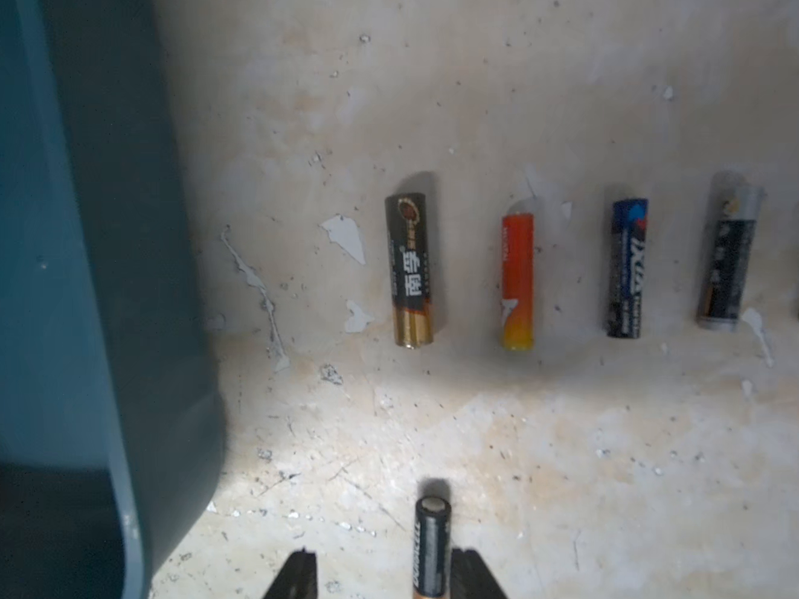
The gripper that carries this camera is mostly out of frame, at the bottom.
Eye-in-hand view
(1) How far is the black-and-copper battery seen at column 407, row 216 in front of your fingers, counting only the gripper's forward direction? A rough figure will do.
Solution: ~0.08 m
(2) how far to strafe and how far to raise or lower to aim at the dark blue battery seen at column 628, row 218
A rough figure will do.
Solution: Right by 0.08 m, up by 0.06 m
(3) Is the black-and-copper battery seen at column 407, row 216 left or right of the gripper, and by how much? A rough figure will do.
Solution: Right by 0.01 m
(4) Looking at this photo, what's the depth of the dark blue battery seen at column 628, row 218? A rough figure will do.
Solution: ~0.13 m
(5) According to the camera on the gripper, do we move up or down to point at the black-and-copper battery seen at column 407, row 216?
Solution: Up
